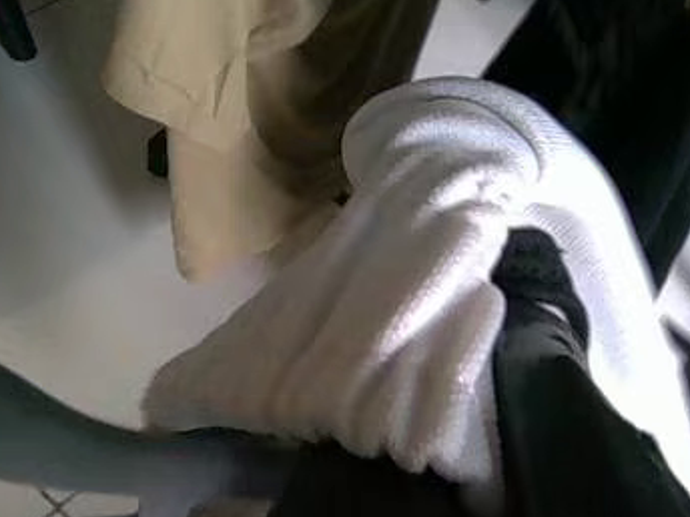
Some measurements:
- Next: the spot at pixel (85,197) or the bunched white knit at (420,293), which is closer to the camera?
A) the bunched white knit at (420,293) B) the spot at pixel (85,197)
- A) the bunched white knit at (420,293)
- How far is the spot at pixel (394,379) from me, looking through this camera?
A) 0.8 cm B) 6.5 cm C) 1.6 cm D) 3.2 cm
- B) 6.5 cm
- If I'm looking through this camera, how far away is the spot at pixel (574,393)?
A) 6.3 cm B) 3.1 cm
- A) 6.3 cm
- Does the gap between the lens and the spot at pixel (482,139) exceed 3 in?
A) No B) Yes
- B) Yes
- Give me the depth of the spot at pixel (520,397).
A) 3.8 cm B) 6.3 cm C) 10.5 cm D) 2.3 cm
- B) 6.3 cm
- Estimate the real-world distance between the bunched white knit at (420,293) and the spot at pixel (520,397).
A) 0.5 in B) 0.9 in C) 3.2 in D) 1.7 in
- A) 0.5 in
